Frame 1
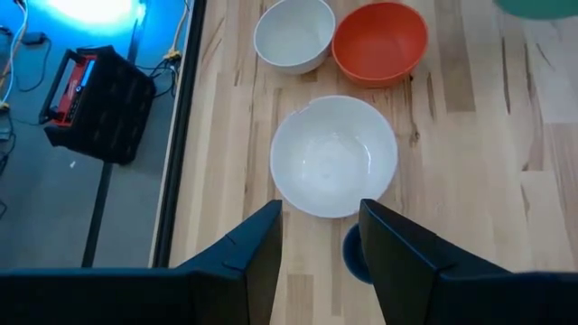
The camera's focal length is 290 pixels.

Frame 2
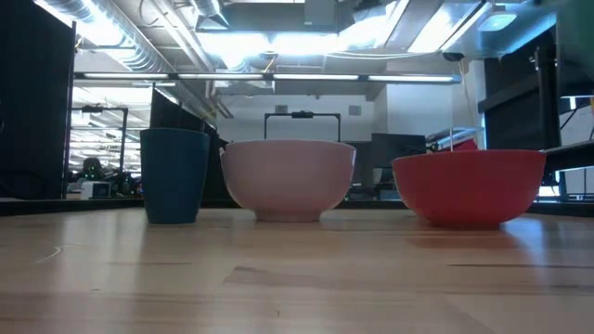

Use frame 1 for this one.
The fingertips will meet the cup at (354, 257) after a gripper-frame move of 7 cm right, 19 cm down and 22 cm forward.
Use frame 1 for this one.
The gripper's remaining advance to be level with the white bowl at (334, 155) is 36 cm.
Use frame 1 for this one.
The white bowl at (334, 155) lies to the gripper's right.
